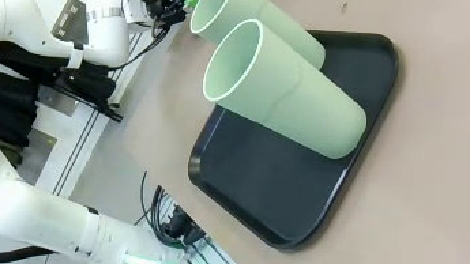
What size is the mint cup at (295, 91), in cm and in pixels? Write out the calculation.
Actual size ≈ 17.0 cm
Edges: (216, 51), (364, 126)
Size in pixels = √((364 − 216)² + (126 − 51)²) = 166 px
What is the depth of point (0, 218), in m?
0.875
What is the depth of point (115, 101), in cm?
435.9
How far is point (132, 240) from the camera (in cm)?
100.4
